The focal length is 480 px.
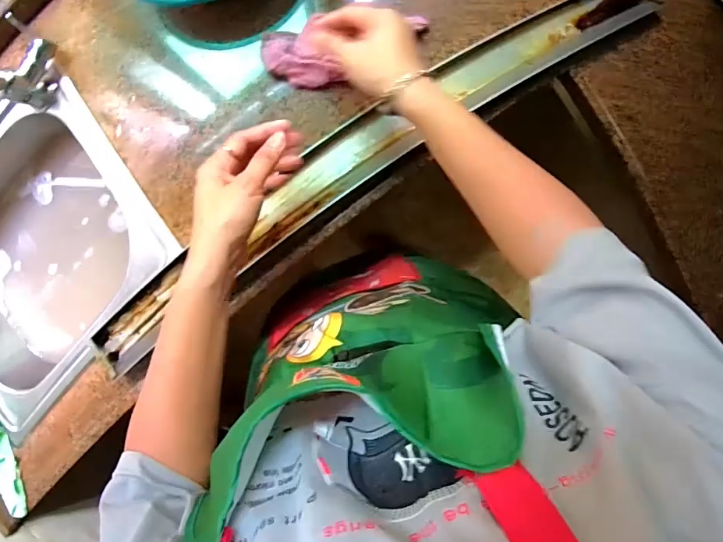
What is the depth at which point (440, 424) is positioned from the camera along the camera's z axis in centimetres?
24.0

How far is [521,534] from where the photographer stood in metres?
0.16

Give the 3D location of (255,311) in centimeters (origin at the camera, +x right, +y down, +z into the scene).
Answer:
(-22.9, 8.4, 101.4)

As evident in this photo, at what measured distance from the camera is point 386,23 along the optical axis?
38.8 cm

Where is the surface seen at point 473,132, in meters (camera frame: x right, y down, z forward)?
(0.085, -0.109, 0.354)

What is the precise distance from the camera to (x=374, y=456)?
10.00 inches

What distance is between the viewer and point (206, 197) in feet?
1.22

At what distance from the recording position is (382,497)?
212mm

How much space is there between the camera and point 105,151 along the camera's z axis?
1.742 feet

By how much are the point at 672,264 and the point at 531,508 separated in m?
0.56

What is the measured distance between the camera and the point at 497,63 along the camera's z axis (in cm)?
53.3

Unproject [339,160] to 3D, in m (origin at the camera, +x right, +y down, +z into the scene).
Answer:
(-0.027, -0.129, 0.550)

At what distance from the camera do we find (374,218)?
1160 mm
